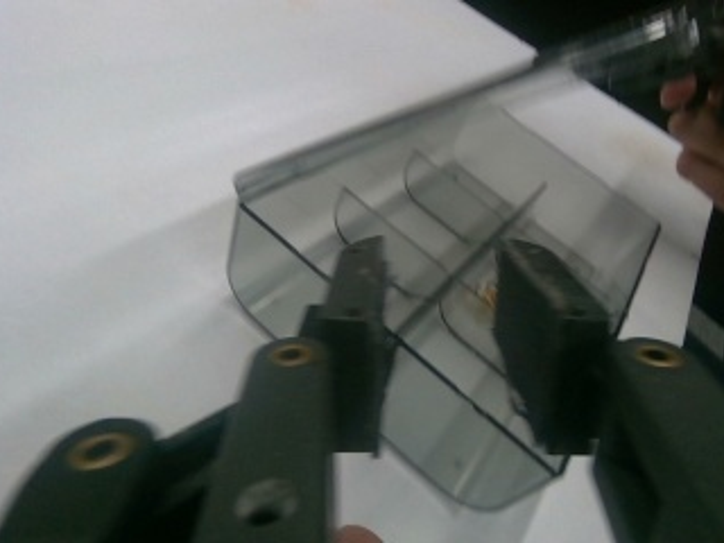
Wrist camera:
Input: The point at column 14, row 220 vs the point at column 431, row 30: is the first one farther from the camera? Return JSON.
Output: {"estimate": false}
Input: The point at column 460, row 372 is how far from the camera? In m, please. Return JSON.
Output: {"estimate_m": 0.195}
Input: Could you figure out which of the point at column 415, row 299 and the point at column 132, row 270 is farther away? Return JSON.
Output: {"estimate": "point at column 415, row 299"}
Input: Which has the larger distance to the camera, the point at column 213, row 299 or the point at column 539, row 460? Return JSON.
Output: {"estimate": "point at column 213, row 299"}
